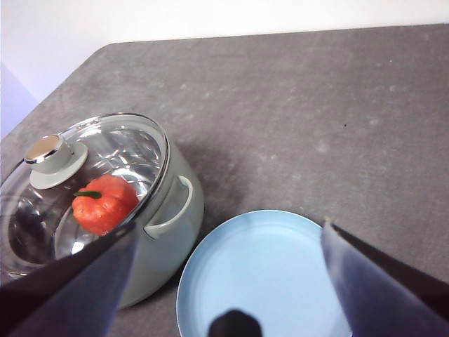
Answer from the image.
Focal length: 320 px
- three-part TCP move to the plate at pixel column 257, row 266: 3.5 cm right, 18.3 cm down and 20.5 cm forward
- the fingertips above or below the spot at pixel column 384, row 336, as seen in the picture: above
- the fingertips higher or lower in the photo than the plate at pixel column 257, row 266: higher
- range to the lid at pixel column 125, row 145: 47.2 cm
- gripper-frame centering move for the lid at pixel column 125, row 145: 15.5 cm left and 6.8 cm down
